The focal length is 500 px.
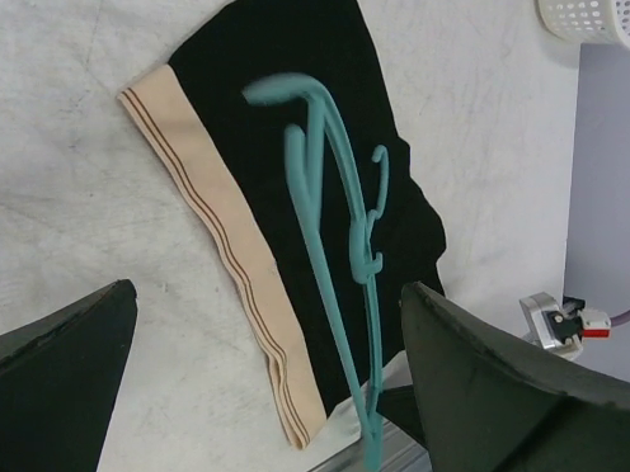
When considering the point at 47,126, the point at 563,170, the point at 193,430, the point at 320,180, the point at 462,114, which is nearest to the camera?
the point at 47,126

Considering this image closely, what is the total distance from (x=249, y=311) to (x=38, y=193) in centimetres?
15.7

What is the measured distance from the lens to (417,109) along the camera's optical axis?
45.4 cm

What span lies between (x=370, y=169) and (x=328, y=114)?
0.214 ft

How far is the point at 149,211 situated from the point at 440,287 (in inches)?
12.44

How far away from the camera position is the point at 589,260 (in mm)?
802

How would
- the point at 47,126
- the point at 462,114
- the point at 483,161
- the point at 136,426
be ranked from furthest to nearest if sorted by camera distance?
the point at 483,161, the point at 462,114, the point at 136,426, the point at 47,126

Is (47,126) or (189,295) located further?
(189,295)

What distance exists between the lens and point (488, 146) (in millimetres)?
554

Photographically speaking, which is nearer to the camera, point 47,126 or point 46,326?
point 46,326

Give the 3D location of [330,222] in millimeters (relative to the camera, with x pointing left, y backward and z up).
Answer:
(-12, -383, 10)

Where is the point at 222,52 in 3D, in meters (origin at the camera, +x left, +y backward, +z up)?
(0.056, -0.299, 0.111)

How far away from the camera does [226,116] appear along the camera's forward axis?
12.11 inches

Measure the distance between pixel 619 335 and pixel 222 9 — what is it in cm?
77.7

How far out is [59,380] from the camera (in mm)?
97

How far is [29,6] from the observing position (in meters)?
0.226

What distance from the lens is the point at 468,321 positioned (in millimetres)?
111

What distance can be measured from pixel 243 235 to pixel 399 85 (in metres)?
0.202

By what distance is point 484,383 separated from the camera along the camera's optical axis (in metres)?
0.088

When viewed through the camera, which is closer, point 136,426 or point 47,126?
point 47,126

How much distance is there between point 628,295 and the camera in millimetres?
772

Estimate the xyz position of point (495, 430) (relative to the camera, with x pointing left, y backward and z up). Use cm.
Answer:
(-3.0, -8.4, -3.2)

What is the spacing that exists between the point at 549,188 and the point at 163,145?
22.55 inches
